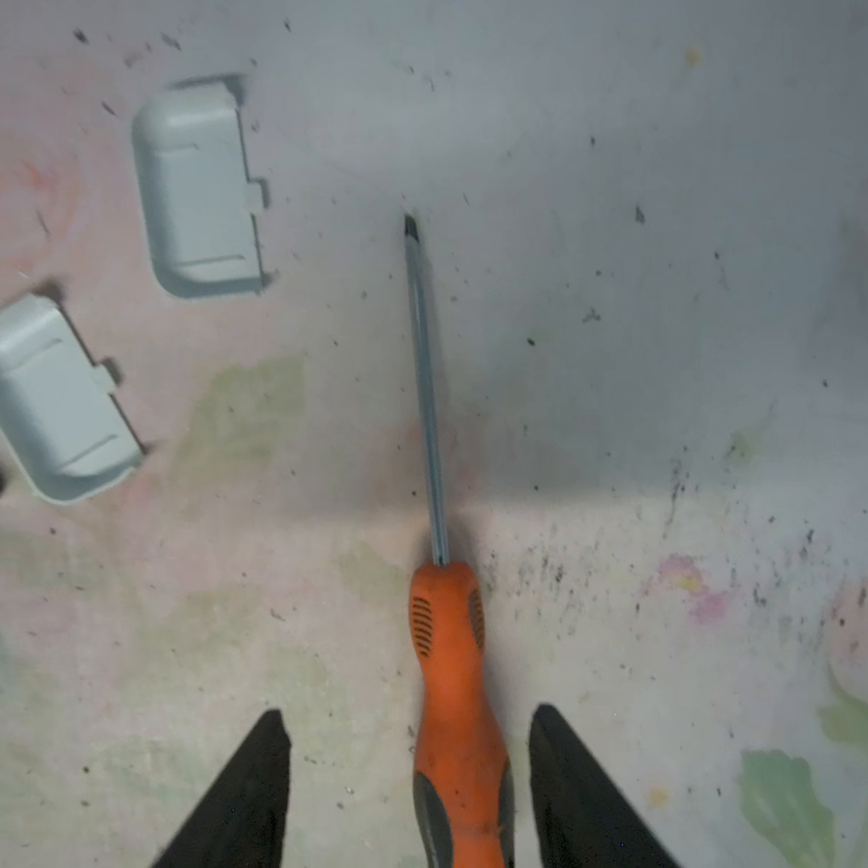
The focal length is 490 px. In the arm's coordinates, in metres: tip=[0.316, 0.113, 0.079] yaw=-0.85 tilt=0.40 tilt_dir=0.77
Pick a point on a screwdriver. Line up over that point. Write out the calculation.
Screwdriver: at (465, 806)
Where the gripper would land: (401, 602)
Gap right in the image: about 0.019 m
Gap up in the image: about -0.047 m
Image right, in the arm's axes = (cos(yaw), sin(yaw)) = (cos(-0.85), sin(-0.85)) = (0.660, -0.751)
Image up, in the arm's axes = (-sin(yaw), cos(yaw)) = (0.751, 0.660)
Move = gap right * image right + gap up * image up = 0.019 * (0.660, -0.751) + (-0.047) * (0.751, 0.660) = (-0.023, -0.045) m
Target = tip + move = (0.316, 0.113) + (-0.023, -0.045) = (0.293, 0.068) m
Length of the move = sqrt((-0.023)^2 + (-0.045)^2) = 0.051 m
Lined up before the move (within 0.02 m)? 0.051 >= 0.02, so no
